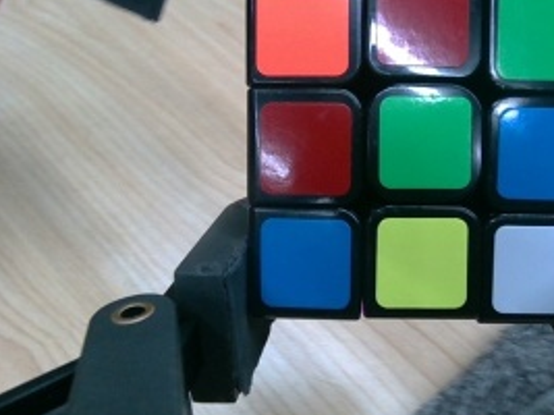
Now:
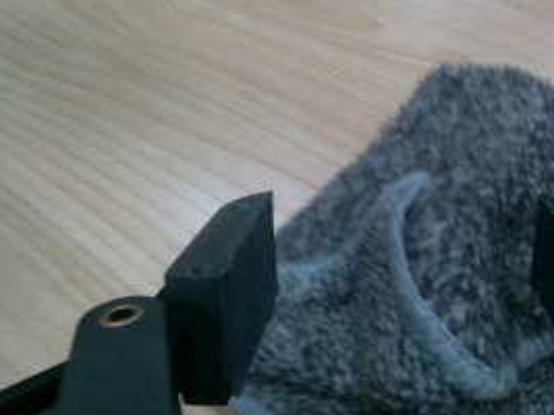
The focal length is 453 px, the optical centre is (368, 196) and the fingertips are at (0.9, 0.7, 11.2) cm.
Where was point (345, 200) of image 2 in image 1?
[497, 382]
